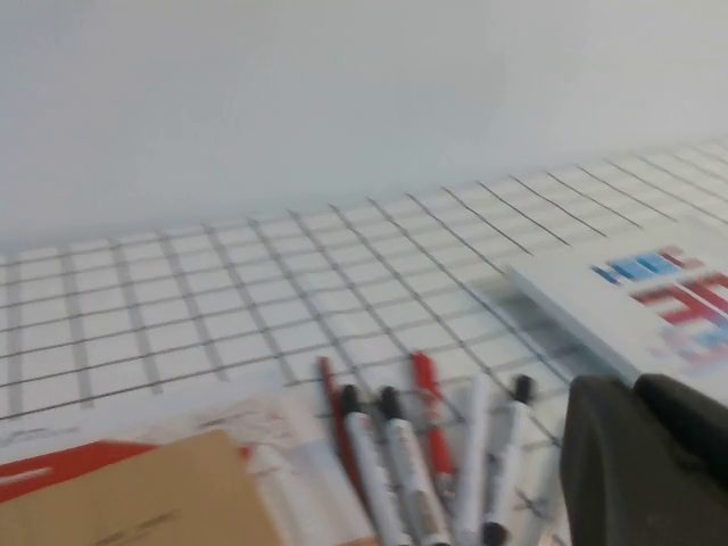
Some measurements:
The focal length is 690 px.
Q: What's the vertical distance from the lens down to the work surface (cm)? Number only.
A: 32.9
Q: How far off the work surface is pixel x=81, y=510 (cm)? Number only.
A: 3.9
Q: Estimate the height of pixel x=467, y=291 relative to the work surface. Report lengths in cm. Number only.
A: 0.0
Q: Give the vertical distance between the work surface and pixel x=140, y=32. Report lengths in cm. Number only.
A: 20.2
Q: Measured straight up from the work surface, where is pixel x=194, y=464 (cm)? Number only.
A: 4.1
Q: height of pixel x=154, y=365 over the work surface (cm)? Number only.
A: 0.0
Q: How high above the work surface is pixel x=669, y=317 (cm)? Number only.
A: 2.9
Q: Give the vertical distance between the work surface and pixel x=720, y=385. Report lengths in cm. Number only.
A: 3.0
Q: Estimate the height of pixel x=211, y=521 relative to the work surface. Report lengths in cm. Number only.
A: 4.0
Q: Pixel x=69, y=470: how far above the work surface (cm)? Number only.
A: 3.2
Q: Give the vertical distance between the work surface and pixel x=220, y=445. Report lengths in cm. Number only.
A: 4.1
